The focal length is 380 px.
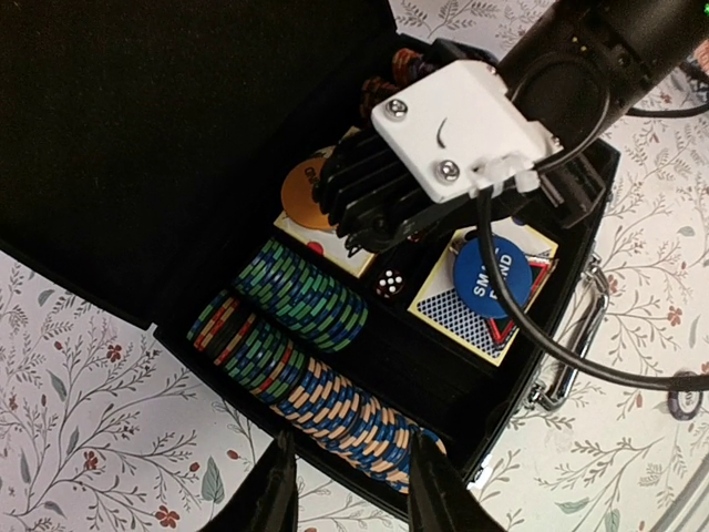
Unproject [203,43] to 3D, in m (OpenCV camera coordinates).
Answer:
(-0.081, -0.119, 0.173)

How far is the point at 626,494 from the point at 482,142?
0.910 ft

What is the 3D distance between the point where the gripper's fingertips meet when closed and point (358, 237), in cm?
6.0

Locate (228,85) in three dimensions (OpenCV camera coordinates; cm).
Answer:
(-7.2, -10.3, 19.8)

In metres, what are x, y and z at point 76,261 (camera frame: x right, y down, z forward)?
(-0.145, 0.000, 0.164)

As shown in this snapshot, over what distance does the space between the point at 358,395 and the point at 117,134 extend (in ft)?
0.613

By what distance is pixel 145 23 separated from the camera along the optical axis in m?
0.142

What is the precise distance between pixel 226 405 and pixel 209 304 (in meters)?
0.074

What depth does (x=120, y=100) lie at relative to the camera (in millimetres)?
152

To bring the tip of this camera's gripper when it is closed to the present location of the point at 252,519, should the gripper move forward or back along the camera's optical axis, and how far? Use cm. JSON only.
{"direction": "back", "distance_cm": 3.7}

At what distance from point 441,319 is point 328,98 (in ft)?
0.542

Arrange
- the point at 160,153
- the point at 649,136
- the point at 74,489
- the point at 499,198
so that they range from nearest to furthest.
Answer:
1. the point at 499,198
2. the point at 160,153
3. the point at 74,489
4. the point at 649,136

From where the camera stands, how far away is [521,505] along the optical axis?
197mm

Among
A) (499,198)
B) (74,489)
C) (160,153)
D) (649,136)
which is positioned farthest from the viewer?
(649,136)

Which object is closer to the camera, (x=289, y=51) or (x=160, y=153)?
(x=160, y=153)

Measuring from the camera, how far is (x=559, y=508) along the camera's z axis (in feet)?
0.635

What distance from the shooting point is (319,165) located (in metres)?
0.231

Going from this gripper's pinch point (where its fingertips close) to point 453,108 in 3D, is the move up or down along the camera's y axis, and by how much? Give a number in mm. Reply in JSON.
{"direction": "up", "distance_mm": 100}

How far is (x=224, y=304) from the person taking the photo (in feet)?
0.679

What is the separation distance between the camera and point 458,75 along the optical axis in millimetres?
115

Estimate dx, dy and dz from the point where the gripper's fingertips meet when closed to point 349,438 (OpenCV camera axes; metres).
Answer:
(-0.001, 0.040, 0.086)

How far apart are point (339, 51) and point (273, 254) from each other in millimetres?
159

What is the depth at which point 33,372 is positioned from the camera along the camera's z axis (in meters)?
0.235

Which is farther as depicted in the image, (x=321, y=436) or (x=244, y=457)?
(x=244, y=457)

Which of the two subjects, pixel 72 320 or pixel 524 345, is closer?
pixel 524 345

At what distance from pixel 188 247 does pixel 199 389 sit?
96 millimetres

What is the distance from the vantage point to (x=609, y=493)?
19.2 centimetres
